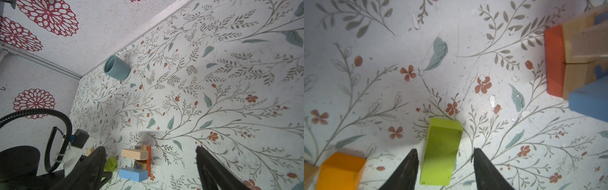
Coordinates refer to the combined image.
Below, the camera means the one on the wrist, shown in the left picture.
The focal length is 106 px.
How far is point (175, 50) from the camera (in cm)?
32.4
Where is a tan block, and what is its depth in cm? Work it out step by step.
Location: (133, 154)
Opposite edges: (121, 152), (148, 156)
Span in pixels = sqrt((148 - 121)^2 + (156 - 152)^2) = 27 px
Actual span: about 6.3 cm
Distance = focal length * actual span / span in pixels = 106 * 6.3 / 27 = 24.7 cm
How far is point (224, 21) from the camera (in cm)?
26.0
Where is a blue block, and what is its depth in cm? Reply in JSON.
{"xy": [133, 174], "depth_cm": 21.2}
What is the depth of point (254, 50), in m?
0.205
